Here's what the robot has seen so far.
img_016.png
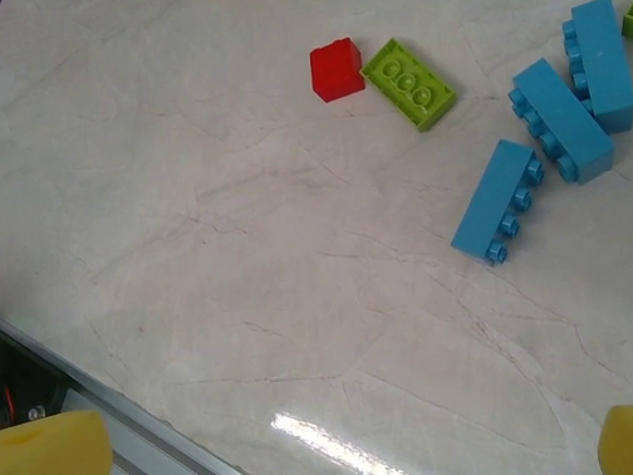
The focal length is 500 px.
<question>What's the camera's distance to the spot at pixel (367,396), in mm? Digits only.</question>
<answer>298</answer>
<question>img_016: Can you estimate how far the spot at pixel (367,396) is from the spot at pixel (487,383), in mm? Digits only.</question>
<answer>73</answer>
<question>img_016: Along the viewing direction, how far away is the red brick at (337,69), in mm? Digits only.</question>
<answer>337</answer>
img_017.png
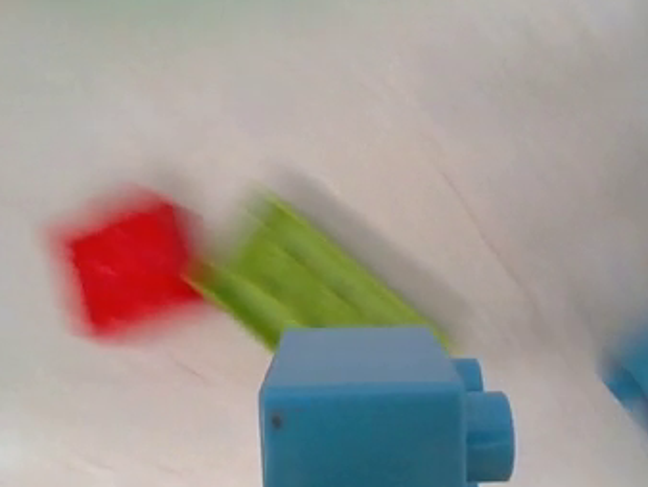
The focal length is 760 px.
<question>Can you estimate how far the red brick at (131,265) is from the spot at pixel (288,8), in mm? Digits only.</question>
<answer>84</answer>
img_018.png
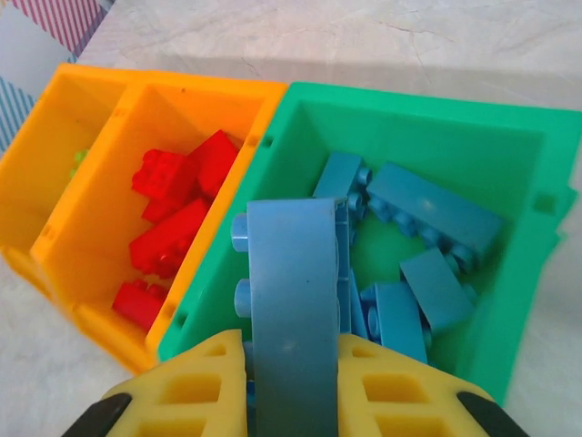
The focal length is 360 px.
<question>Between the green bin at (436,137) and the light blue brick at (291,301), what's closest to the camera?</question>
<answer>light blue brick</answer>
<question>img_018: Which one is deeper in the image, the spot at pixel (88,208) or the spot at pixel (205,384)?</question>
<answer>spot at pixel (88,208)</answer>
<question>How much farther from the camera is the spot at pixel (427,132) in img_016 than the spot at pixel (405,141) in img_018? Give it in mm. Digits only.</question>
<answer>155</answer>
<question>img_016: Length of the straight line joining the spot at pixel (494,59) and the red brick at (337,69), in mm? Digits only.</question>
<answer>102</answer>
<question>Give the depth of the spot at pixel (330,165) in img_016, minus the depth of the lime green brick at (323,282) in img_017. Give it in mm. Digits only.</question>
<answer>150</answer>
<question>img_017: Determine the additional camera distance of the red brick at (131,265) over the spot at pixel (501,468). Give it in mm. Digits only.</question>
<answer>127</answer>
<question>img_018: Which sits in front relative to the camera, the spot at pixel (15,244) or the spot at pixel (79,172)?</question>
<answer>spot at pixel (79,172)</answer>
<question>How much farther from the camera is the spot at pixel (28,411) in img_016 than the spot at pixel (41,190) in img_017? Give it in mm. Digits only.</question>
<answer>193</answer>
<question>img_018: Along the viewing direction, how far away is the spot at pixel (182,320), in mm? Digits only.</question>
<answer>156</answer>
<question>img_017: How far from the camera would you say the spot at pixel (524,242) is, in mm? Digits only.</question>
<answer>192</answer>
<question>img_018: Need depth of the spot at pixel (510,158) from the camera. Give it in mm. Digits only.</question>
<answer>134</answer>
